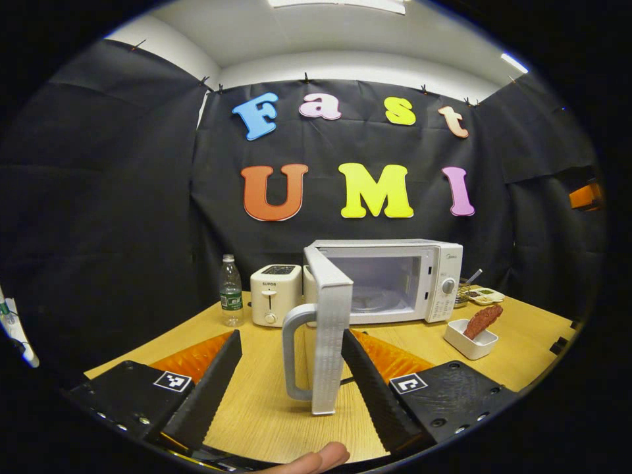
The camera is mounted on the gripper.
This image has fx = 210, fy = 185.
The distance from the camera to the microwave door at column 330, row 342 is 14 cm.
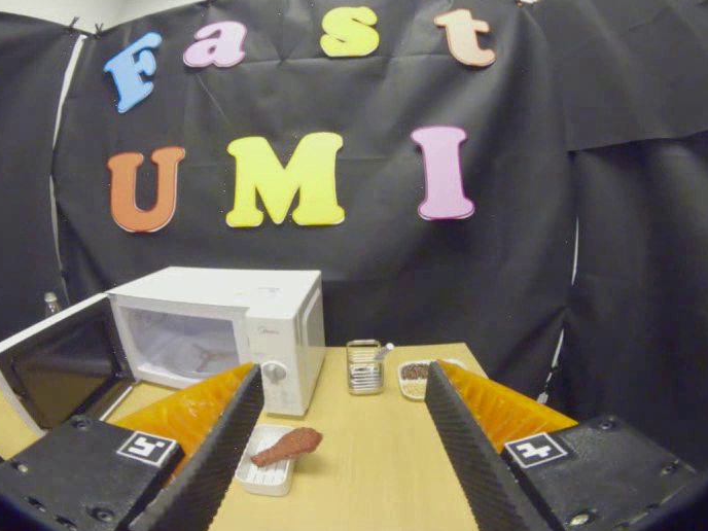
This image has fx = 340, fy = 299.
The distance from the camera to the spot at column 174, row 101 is 87 cm.
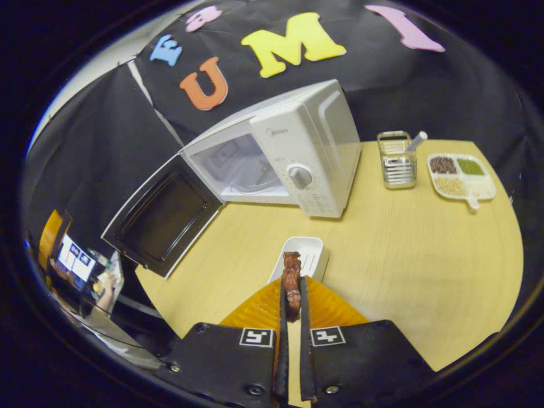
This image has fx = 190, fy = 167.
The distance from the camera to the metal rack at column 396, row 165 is 33 cm.
